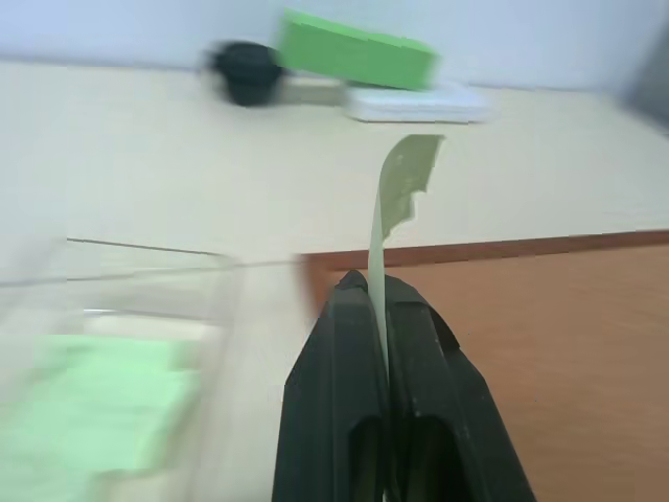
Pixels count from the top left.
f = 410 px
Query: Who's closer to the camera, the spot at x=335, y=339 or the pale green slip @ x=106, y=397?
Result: spot at x=335, y=339
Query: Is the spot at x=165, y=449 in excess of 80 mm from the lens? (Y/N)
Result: Y
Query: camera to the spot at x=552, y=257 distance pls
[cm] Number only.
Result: 34.4
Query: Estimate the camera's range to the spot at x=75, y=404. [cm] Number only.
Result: 18.0
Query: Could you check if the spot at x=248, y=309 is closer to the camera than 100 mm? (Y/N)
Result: N
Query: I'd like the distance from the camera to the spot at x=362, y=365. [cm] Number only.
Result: 6.3
